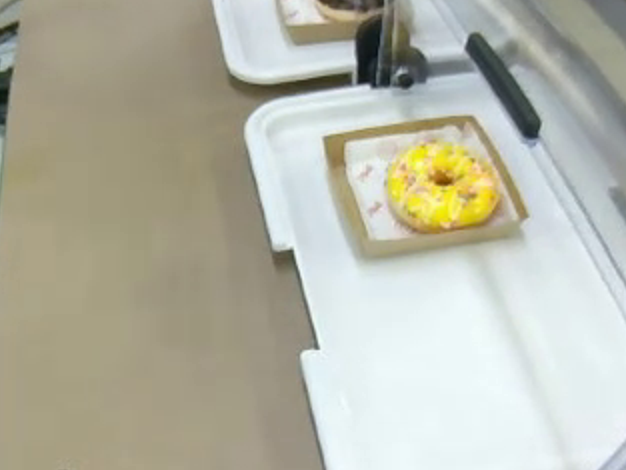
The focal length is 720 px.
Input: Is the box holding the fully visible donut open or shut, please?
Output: Open at the top
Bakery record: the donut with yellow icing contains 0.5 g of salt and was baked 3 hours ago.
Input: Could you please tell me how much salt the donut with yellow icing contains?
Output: The donut with yellow icing contains 0.5 g of salt.
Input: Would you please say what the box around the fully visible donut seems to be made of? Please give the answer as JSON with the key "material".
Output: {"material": "cardboard"}
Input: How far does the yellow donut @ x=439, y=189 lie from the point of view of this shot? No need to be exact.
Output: Roughly 59 centimetres.
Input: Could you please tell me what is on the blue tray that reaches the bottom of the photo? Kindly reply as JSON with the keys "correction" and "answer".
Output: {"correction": "The tray is white, not blue.", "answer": "A ring-shaped donut in an open box"}
